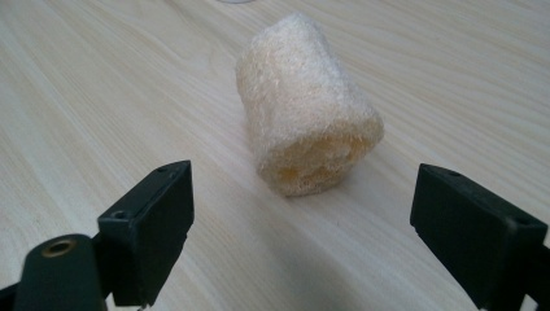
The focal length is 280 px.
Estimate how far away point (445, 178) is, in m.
0.081
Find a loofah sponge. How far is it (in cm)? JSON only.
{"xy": [305, 130], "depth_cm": 11.5}
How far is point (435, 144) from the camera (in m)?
0.182
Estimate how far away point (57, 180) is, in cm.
16.8
